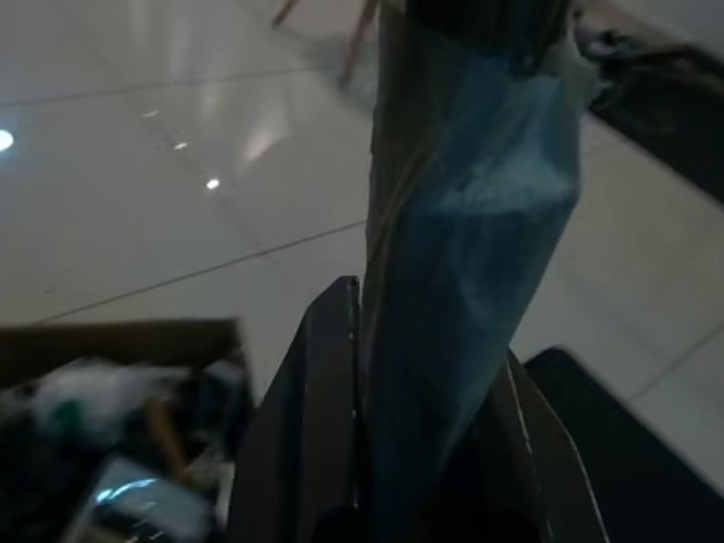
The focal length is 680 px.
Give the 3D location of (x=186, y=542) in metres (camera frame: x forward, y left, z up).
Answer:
(0.630, 0.163, -0.249)

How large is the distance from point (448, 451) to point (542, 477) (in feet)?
0.035

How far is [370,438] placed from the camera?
6.7 centimetres

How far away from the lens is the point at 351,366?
0.252 ft

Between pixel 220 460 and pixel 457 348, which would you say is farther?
pixel 220 460

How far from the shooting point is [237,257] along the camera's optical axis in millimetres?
1042

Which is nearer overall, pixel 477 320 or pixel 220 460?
pixel 477 320

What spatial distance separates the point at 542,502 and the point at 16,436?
2.054 feet

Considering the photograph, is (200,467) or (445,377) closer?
(445,377)

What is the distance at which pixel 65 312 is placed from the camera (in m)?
0.885

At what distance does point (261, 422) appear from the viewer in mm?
75

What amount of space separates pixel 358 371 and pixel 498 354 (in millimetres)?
17

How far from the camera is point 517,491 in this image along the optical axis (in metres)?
0.067

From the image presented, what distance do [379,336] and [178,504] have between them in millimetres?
641

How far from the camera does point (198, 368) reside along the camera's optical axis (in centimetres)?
78.3

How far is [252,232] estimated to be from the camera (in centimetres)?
109.7

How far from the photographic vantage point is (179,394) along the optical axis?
2.444 ft

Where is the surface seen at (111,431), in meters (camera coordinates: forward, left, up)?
(0.645, 0.240, -0.153)

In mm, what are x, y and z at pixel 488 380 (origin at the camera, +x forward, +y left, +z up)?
(62, -11, -10)

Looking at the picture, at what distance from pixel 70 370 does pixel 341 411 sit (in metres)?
0.640

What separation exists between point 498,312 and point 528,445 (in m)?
0.022
